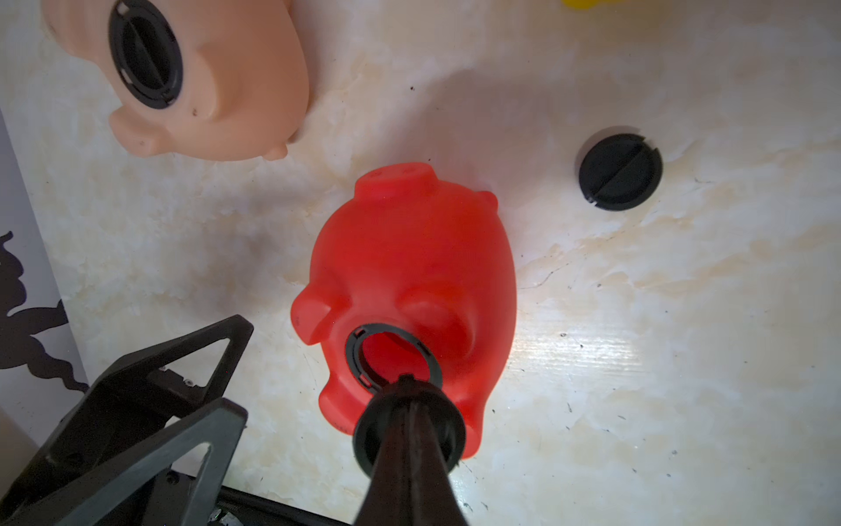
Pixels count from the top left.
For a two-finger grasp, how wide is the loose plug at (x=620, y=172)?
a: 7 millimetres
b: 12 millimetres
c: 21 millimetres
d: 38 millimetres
d

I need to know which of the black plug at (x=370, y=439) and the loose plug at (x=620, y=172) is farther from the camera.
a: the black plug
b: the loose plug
b

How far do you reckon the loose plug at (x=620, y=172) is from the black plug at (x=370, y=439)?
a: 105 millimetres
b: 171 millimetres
b

